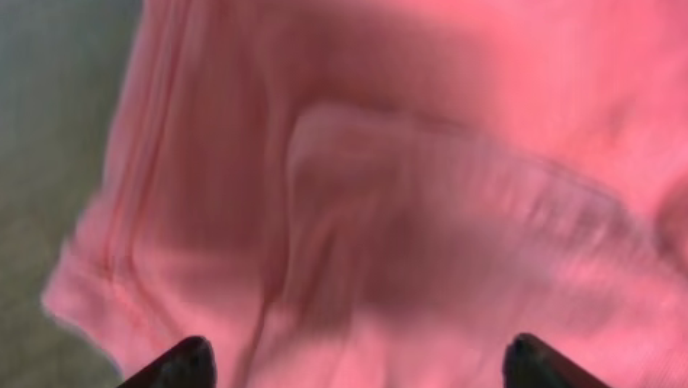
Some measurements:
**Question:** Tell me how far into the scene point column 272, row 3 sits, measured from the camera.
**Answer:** 15.8 centimetres

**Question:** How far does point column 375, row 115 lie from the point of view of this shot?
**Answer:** 15.5 centimetres

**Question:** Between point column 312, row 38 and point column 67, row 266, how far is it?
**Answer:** 11.4 centimetres

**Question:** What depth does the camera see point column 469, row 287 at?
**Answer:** 15.1 centimetres

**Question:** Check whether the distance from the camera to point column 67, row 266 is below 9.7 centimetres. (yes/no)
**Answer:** No

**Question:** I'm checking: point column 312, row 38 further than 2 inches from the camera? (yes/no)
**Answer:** Yes

